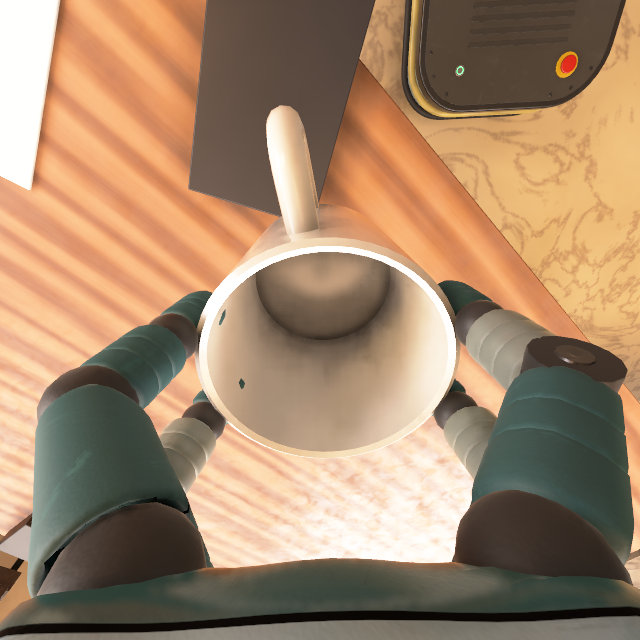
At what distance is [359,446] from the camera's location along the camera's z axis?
0.415ft

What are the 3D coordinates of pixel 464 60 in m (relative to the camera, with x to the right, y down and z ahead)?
(0.328, -0.589, 0.713)

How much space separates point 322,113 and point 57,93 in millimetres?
281

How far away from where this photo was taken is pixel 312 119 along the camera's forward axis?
1.020 ft

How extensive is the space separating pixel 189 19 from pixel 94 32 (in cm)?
9.5

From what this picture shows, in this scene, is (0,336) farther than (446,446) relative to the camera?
No

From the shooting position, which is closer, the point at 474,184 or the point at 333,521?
the point at 333,521

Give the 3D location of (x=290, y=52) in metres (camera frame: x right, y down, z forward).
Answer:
(-0.027, -0.244, 0.287)

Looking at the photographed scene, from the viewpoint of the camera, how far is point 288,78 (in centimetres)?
29.5

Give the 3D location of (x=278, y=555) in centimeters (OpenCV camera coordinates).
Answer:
(-9.9, 56.3, 75.0)

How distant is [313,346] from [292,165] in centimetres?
12.1

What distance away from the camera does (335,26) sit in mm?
279

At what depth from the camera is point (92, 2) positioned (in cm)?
29.7

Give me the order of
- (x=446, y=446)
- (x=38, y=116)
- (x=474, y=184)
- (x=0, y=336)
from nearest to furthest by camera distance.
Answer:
(x=38, y=116)
(x=0, y=336)
(x=446, y=446)
(x=474, y=184)

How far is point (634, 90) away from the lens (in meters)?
0.945

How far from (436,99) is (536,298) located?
0.579 meters

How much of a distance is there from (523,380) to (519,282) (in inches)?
17.38

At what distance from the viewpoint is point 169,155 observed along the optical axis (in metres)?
0.357

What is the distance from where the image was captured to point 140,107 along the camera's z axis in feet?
1.102

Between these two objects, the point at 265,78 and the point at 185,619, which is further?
the point at 265,78

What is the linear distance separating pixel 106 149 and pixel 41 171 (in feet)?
0.278

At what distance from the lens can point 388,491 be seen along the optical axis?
2.110ft

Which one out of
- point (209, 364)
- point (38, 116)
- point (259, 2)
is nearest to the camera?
point (209, 364)
